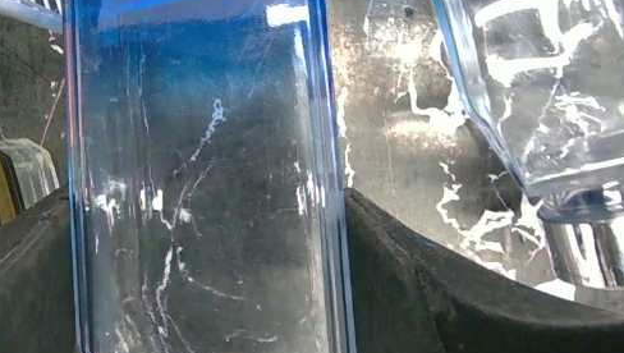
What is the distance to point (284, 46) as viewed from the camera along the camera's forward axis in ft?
0.415

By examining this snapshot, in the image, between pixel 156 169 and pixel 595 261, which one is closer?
pixel 156 169

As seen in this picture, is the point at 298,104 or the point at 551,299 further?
the point at 298,104

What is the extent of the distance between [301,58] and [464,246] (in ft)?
0.439

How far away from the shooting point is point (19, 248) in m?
0.091

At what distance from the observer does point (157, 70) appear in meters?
0.121

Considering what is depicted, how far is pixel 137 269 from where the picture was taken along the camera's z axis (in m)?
0.115

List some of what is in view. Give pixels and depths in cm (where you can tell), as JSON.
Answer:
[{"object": "blue bottle", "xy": [202, 140], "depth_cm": 11.9}, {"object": "clear bottle", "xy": [572, 12]}]

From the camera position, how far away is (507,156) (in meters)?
0.163

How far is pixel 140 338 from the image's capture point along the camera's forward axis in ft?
0.376

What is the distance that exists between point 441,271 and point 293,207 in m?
0.037

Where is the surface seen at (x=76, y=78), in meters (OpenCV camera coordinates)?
(-0.054, -0.022, 0.120)

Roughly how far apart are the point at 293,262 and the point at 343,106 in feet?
0.369

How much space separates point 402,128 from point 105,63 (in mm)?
133

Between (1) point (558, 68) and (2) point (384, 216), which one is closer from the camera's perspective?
(2) point (384, 216)

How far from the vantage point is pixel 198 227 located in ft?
0.383

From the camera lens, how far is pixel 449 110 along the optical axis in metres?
0.225

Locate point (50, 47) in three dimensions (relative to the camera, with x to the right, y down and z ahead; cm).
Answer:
(-10.4, -5.1, 20.4)
